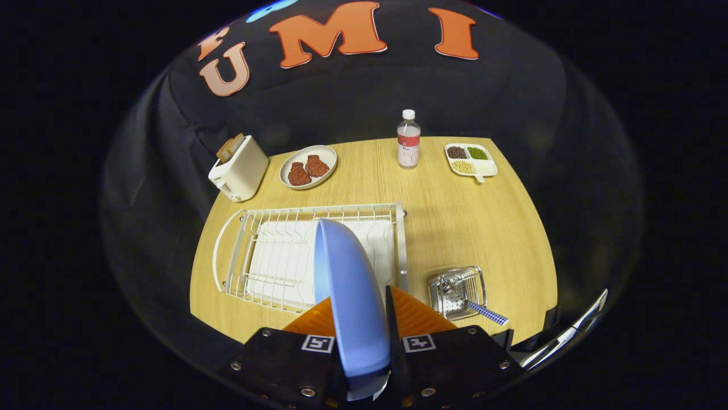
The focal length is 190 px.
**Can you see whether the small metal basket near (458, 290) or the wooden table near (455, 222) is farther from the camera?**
the wooden table

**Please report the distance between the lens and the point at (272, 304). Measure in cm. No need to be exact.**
30 cm

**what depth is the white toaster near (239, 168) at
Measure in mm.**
445 mm

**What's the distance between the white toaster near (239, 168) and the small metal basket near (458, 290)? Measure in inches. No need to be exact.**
26 in

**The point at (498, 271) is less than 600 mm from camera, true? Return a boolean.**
true

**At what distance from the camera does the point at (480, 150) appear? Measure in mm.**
490 mm

